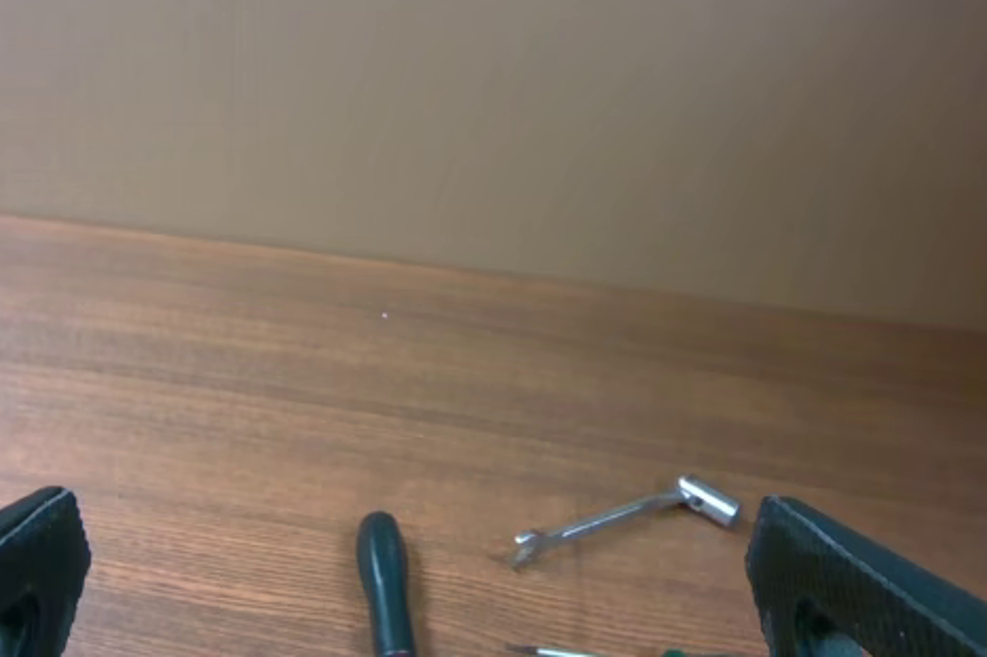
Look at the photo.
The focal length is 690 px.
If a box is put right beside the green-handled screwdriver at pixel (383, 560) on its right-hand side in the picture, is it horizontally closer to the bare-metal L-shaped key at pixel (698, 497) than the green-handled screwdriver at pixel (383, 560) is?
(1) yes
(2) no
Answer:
(1) yes
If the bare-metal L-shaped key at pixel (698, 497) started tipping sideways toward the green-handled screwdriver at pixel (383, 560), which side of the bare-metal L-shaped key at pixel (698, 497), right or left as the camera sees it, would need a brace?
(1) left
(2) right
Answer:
(1) left
